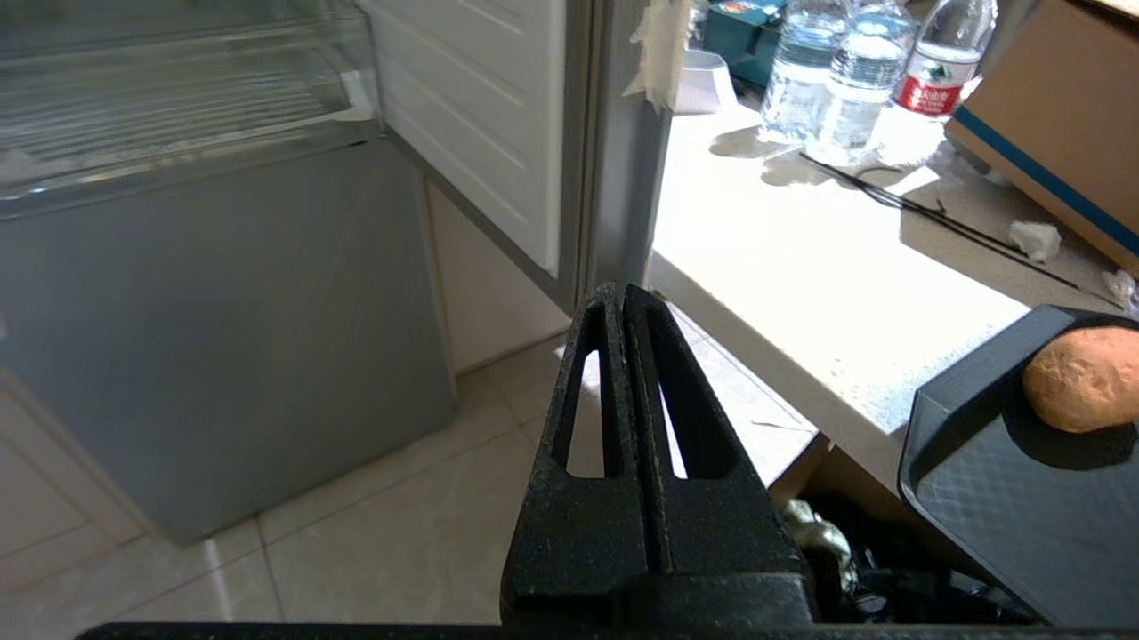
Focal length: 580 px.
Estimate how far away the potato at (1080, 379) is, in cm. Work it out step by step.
Real span ≈ 7.4 cm
Opposite edges: (1080, 327), (1080, 433)
Span in pixels = 433 - 327 = 106 px
Distance from the camera = focal length * real span / span in pixels = 580 * 7.4 / 106 = 40.5 cm
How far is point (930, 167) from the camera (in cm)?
66.0
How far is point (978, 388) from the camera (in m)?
0.398
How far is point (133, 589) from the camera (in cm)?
106.2
